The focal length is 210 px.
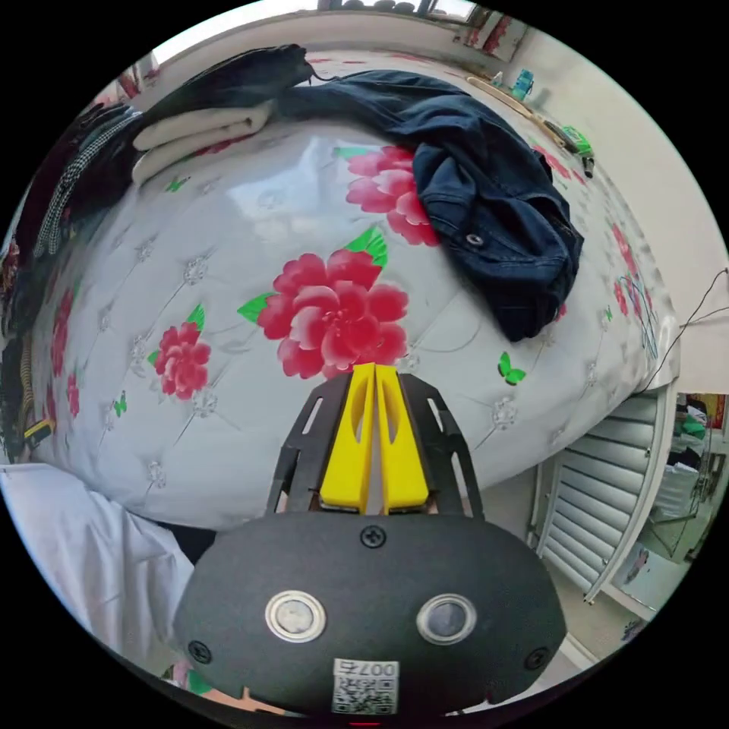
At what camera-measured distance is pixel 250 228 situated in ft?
0.761

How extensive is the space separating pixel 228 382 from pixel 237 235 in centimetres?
20.3

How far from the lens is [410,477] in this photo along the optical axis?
0.208 ft

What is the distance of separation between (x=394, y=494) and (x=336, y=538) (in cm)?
2.3

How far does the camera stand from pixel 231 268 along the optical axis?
228 mm

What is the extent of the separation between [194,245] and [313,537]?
38.3cm

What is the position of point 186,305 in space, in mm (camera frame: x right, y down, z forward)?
(-244, -92, 222)

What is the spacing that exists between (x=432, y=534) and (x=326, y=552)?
26mm

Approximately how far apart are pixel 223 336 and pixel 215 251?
13.4 centimetres

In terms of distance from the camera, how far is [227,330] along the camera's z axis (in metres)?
0.222

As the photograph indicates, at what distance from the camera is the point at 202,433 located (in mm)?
220

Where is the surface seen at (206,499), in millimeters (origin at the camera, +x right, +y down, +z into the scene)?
(-214, 169, 212)

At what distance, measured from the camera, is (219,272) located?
0.745 feet

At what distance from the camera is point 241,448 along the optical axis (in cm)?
21.9

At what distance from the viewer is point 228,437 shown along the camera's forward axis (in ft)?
0.725

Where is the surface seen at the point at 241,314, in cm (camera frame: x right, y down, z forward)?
(-14.7, -6.9, 22.3)

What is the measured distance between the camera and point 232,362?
0.221 meters
